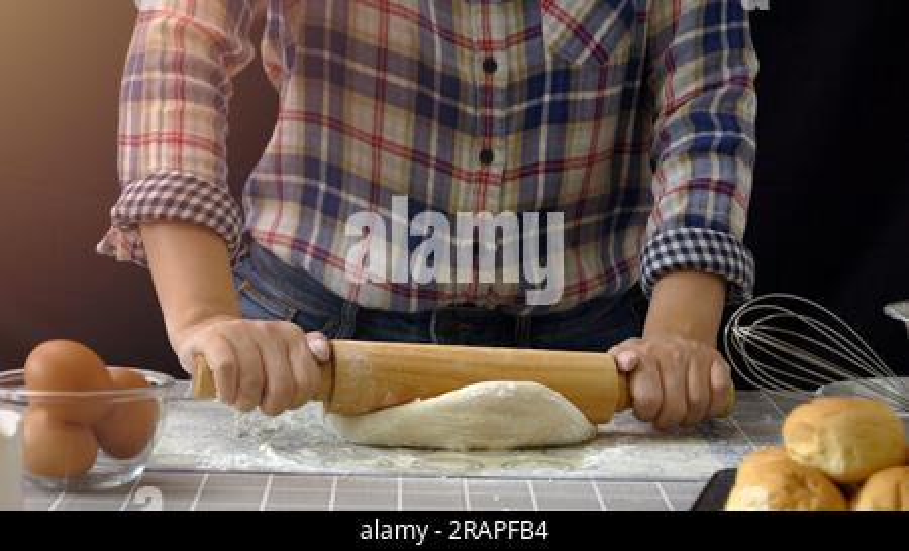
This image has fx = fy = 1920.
The straight-line distance between the blue jeans at pixel (429, 325) and the wooden rolling pin at pixel (455, 370) is 0.26 m.
If the brown egg at pixel (128, 418) and the dough were placed side by side, the bigger would be the dough.
Between the brown egg at pixel (128, 418) and the blue jeans, the greater distance from the camera belongs to the blue jeans.
The physical width of the brown egg at pixel (128, 418) comes out to 0.04 m.
